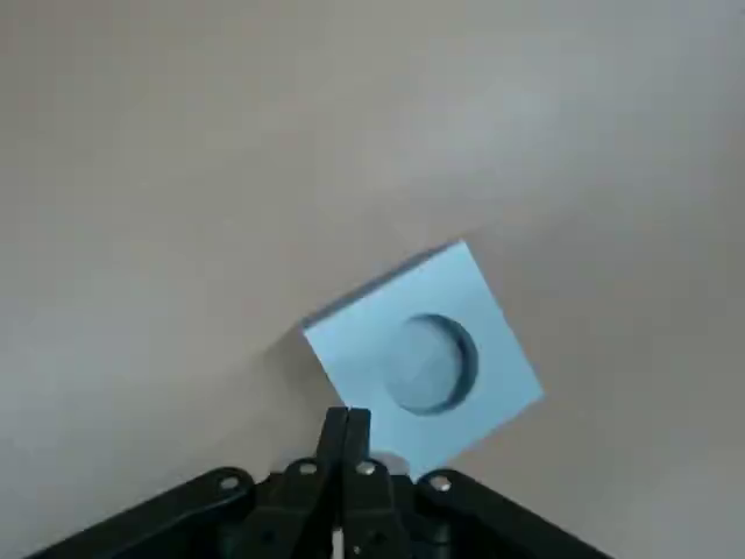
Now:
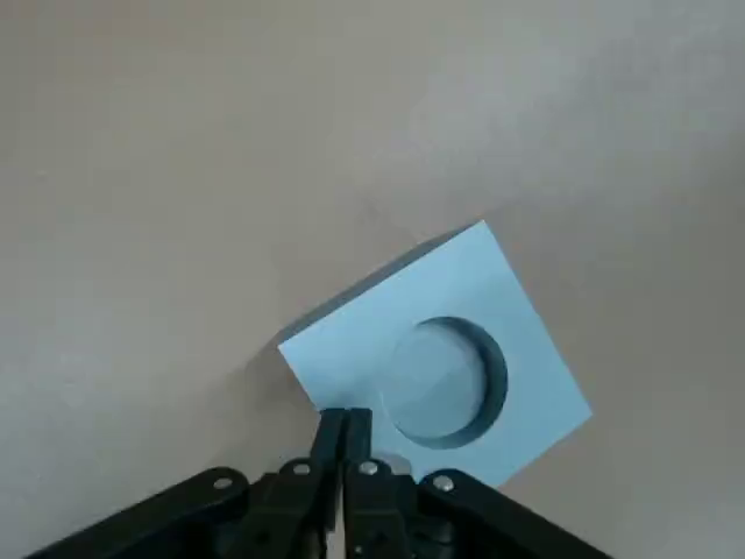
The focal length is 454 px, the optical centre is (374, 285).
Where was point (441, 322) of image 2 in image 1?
[428, 317]
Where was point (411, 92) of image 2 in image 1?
[413, 128]
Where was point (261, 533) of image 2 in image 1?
on the gripper
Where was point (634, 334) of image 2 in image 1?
[595, 335]
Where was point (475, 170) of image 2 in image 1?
[465, 194]
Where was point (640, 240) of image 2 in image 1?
[603, 256]
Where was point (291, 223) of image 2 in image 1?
[311, 234]
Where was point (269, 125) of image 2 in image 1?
[296, 153]
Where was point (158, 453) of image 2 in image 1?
[198, 419]
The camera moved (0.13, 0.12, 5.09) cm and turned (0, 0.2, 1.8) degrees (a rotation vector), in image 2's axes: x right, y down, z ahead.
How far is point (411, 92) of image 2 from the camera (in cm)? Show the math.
Match in image 1: (413, 128)
Lens distortion: small
Without the rotation = (413, 128) rotated by (0, -0.2, -1.8) degrees = (406, 127)
Shift in y = 127 - 92 = 35 px
Pixels from centre = 127 - 285 = -158 px
Depth = (focal length * move down - pixels from centre * move ahead) / shift = (454 * 0.12 - (-158) * 5.09) / 35 = (54.48 - (-804.22)) / 35 = 858.7 / 35 = 24.5 cm
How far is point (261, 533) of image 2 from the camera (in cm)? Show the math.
Match in image 1: it moves with the camera, so can't triangulate
Depth ≈ 7.8 cm
